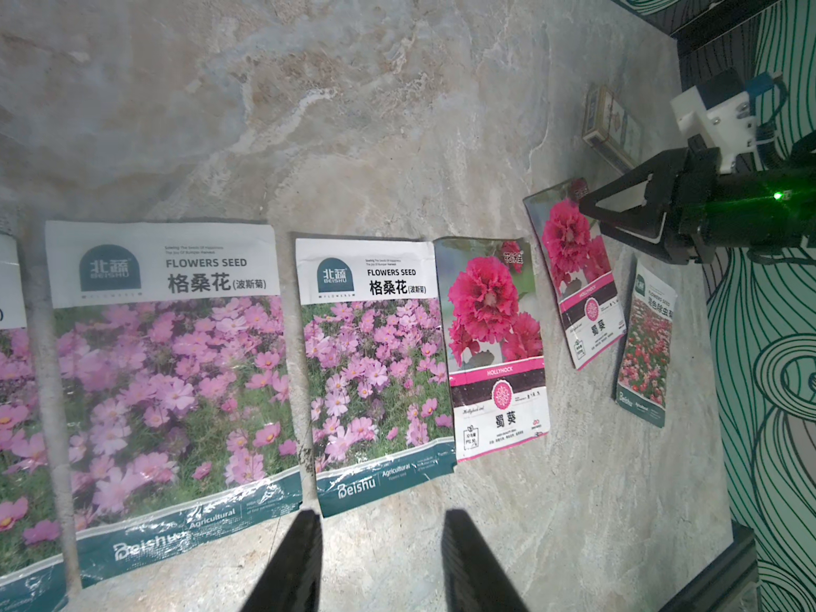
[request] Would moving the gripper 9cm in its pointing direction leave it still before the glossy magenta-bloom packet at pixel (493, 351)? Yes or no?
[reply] Yes
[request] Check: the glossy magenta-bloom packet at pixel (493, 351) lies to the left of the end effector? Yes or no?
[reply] No
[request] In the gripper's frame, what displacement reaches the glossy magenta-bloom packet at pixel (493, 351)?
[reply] 9.9cm right; 7.5cm down; 20.3cm forward
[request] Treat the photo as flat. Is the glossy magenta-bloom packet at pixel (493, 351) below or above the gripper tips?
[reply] Above
